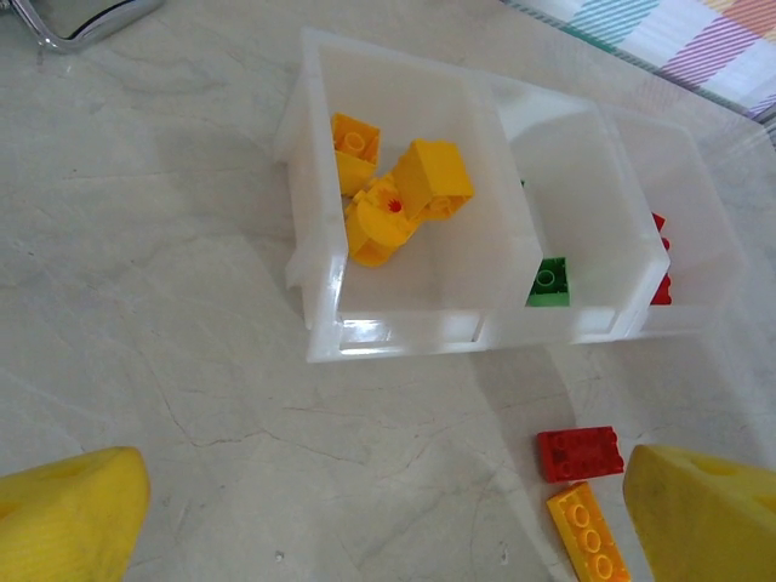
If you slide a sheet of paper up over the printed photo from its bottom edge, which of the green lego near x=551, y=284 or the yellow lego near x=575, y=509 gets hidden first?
the yellow lego
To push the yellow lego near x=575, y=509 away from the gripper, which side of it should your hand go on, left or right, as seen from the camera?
left
